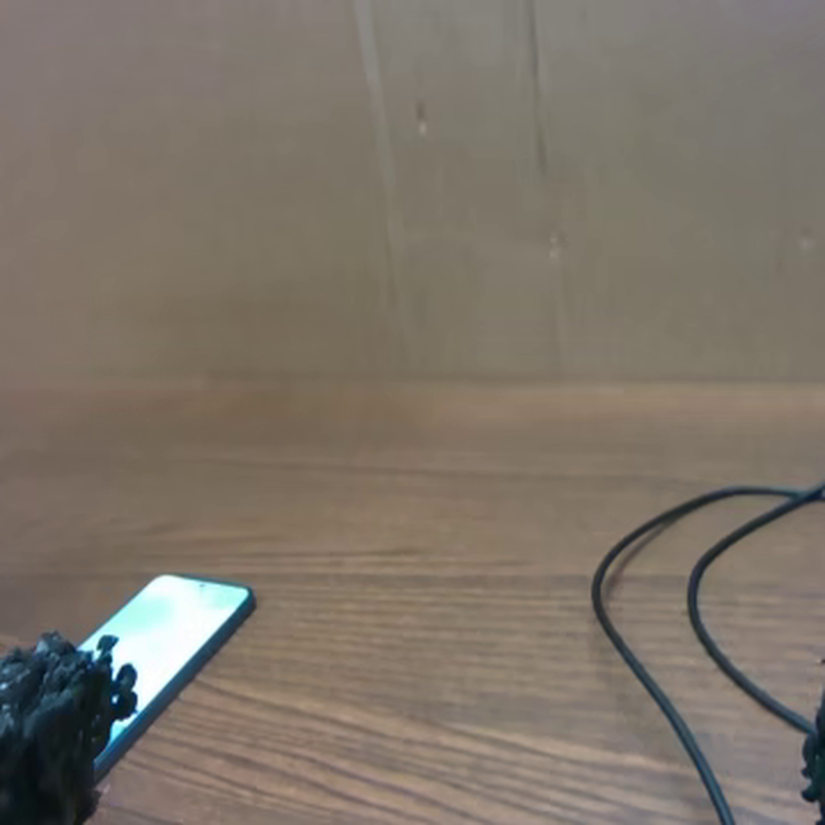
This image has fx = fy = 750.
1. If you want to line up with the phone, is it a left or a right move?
left
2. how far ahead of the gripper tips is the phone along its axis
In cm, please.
25.8
